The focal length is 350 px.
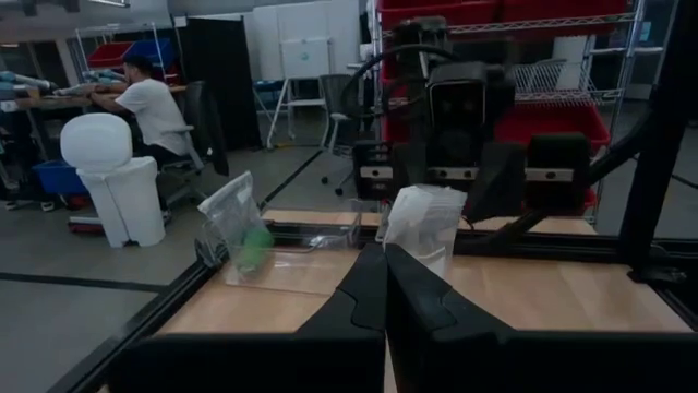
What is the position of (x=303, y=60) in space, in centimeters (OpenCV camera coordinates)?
(-63.4, -185.0, 469.0)

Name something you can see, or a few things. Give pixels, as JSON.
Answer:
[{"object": "clear bag", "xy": [405, 241]}]

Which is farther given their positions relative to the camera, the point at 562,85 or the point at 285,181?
the point at 285,181

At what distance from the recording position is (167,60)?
4.289 m

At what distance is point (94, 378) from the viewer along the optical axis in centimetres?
41.3

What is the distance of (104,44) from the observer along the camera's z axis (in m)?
4.322

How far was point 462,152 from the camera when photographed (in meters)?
0.299

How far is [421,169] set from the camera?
27.5 centimetres

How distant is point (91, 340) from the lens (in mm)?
1590

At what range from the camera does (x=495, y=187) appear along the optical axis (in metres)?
0.254

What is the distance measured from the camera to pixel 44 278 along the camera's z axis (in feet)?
6.892

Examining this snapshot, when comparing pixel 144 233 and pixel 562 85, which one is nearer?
pixel 562 85

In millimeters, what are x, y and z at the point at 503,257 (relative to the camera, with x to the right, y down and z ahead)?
(277, 105, 641)

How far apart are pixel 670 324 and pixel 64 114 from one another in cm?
394.8

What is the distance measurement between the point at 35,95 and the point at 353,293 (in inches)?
156.76

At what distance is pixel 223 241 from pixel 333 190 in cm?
274.8

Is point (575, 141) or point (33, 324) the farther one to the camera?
point (33, 324)

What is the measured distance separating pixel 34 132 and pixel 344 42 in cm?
337.6
